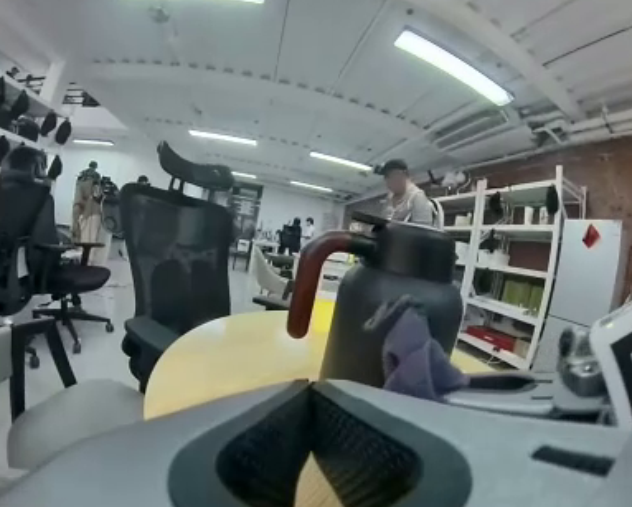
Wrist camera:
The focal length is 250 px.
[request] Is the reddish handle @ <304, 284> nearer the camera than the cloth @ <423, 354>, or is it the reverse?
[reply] cloth
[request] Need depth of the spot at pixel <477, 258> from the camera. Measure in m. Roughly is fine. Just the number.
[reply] 2.6
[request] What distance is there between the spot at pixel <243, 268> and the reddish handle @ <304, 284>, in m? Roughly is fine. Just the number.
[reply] 5.2
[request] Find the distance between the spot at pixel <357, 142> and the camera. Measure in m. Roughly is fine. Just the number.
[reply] 4.4
